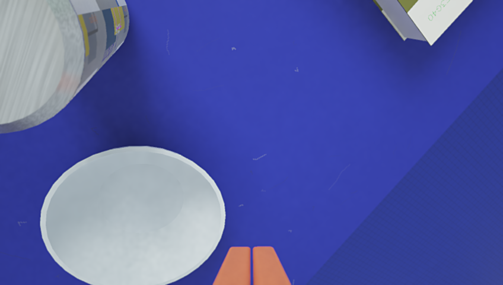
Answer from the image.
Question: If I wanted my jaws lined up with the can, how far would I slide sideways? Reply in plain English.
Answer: 5.2 centimeters to the left or so.

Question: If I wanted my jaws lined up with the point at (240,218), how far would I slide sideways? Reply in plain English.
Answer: 0.9 centimeters to the left or so.

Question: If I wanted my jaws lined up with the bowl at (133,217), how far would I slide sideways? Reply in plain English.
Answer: 9.5 centimeters to the left or so.

